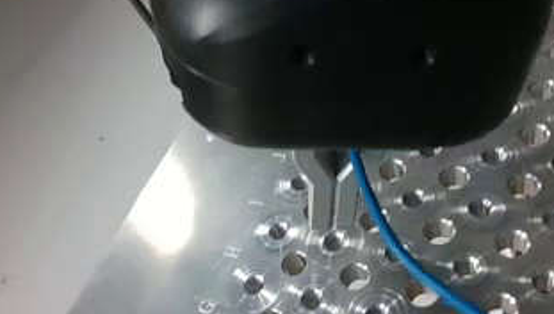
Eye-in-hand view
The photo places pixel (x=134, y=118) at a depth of 1.38 meters.
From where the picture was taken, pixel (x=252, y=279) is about 0.17 meters away.
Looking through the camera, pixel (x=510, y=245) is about 0.15 meters away.
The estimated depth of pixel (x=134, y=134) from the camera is 1.34 meters.
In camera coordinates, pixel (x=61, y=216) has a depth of 1.24 meters.
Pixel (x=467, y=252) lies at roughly 0.15 meters from the camera.
